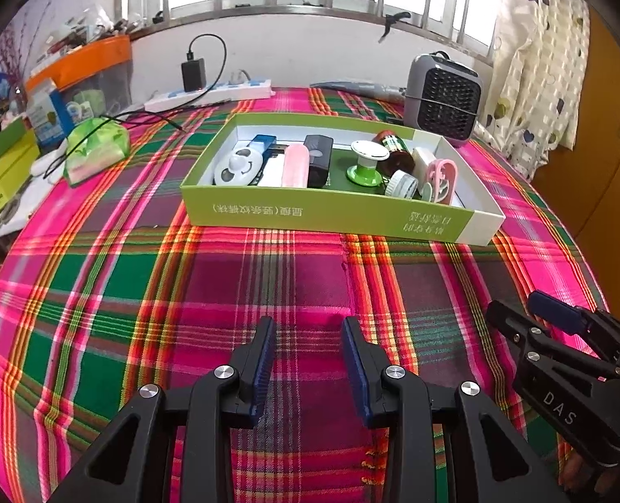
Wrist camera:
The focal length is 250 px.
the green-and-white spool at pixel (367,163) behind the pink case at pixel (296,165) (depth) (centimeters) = 3.5
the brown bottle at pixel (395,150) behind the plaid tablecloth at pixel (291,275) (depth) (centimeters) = 6.0
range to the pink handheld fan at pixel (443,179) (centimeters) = 18.2
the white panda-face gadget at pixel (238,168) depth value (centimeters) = 18.8
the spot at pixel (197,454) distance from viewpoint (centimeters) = 4.2
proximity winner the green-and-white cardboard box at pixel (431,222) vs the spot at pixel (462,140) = green-and-white cardboard box at pixel (431,222)
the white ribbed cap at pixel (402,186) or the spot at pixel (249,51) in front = white ribbed cap at pixel (402,186)
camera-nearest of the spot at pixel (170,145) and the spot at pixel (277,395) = spot at pixel (277,395)
